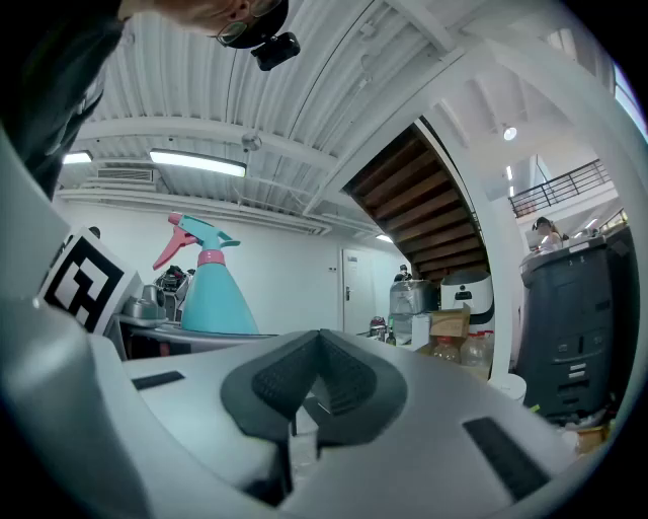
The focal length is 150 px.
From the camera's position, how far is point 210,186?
202.0 centimetres

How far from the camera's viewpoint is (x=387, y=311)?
3.70m

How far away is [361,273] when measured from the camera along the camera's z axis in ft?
11.85

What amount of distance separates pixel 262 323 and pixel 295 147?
265.0cm

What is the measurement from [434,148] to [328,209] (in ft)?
6.37

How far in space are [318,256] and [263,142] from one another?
2291 mm

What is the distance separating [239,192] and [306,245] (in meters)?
1.61

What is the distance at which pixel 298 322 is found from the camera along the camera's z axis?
268.7 centimetres

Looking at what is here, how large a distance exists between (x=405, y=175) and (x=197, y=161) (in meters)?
2.34

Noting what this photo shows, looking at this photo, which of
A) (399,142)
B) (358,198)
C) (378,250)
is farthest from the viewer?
(378,250)

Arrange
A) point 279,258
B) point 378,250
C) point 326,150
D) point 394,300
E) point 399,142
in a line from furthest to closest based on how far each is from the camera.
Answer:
point 378,250, point 279,258, point 394,300, point 326,150, point 399,142

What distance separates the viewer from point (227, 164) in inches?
51.77

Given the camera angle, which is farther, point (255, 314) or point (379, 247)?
point (379, 247)

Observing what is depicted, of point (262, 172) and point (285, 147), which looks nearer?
point (285, 147)

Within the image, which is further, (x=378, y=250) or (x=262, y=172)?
(x=378, y=250)

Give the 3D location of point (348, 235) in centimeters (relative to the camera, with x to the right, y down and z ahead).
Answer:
(60.5, -52.8, 369.6)

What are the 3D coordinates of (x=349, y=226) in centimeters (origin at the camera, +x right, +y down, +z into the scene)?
(51.7, -61.7, 301.5)

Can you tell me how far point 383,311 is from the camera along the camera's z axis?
11.939ft

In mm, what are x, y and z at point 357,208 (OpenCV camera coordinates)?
(563, -815, 2449)

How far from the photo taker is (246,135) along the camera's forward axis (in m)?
1.07

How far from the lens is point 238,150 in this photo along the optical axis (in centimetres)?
151.6

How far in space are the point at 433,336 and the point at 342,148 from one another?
7.347ft

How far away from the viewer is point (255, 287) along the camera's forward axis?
250.2cm
